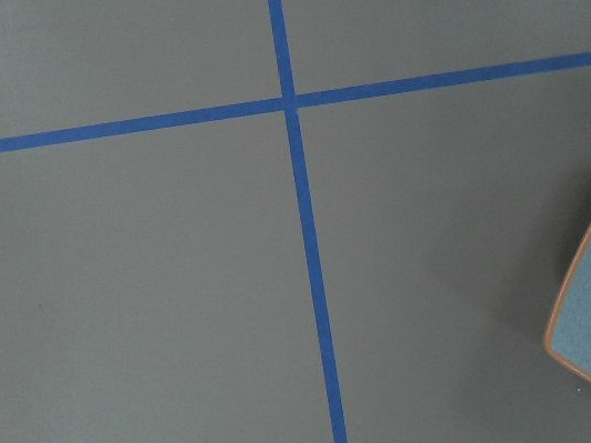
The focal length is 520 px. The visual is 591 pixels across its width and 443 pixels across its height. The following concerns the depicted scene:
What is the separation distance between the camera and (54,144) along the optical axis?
0.379 m

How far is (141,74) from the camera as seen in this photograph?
381mm

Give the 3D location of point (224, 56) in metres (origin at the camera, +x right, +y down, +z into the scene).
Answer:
(-0.052, -0.123, 0.383)

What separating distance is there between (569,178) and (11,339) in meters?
0.432

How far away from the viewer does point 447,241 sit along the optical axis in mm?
387

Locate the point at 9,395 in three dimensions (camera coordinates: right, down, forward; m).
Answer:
(-0.213, 0.130, 0.377)

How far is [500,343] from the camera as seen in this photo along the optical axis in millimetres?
387

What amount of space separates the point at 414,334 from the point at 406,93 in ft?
0.589

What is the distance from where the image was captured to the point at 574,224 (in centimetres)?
38.9

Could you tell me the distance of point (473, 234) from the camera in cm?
38.7

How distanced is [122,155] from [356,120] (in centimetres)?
17.5

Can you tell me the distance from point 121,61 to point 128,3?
0.043 meters

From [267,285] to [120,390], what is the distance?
13.4 centimetres

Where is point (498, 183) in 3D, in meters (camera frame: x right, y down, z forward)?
(0.151, -0.028, 0.388)

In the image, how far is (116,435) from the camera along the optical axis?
379mm

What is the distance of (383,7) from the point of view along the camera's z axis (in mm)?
387

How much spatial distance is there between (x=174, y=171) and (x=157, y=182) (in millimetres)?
16

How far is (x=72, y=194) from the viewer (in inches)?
14.91
